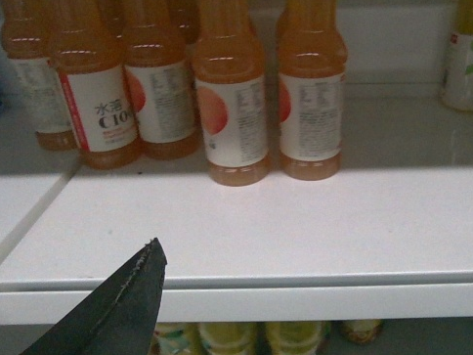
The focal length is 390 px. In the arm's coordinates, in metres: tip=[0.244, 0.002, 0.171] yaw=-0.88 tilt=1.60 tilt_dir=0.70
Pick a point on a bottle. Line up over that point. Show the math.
Bottle: pixel (313, 51)
Where the gripper would land: below the picture
Gap right in the picture ≈ 0.012 m
Gap up in the picture ≈ 0.270 m
Picture right, in the arm's axes = (cos(yaw), sin(yaw)) = (cos(-0.88), sin(-0.88)) = (0.637, -0.771)
Picture up, in the arm's axes = (-sin(yaw), cos(yaw)) = (0.771, 0.637)
Move = gap right × picture right + gap up × picture up = 0.012 × (0.637, -0.771) + 0.270 × (0.771, 0.637) = (0.216, 0.163) m
Target = tip + move = (0.244, 0.002) + (0.216, 0.163) = (0.460, 0.165) m
Length of the move = √(0.216² + 0.163²) = 0.271 m
Lined up before moving (within 0.02 m)? 0.271 ≥ 0.02, so no
